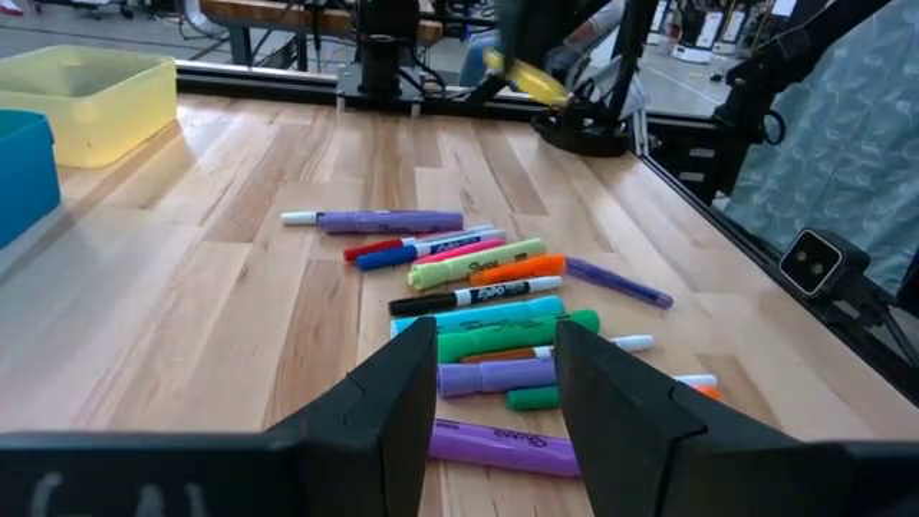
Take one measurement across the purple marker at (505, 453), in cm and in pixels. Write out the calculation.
Actual span ≈ 1.8 cm
Opposite edges: (503, 467), (509, 430)
Span in the image = sqrt((509 - 503)^2 + (467 - 430)^2) = 37 px
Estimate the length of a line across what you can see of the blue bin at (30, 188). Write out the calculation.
Actual span ≈ 9.0 cm
Opposite edges: (30, 112), (30, 226)
Span in the image = 226 - 112 = 114 px
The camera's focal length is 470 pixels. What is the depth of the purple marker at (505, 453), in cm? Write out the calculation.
Distance = focal length * actual span / span in the image = 470 * 1.8 / 37 = 22.9 cm
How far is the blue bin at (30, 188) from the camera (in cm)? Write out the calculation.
Distance = focal length * actual span / span in the image = 470 * 9.0 / 114 = 37.1 cm
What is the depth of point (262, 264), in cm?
35.1
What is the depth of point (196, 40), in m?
3.842
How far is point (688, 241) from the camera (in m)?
0.464
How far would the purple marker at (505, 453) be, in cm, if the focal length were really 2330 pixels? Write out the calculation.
Distance = focal length * actual span / span in the image = 2330 * 1.8 / 37 = 113.4 cm
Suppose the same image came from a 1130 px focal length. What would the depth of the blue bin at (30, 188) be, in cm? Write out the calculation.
Distance = focal length * actual span / span in the image = 1130 * 9.0 / 114 = 89.2 cm
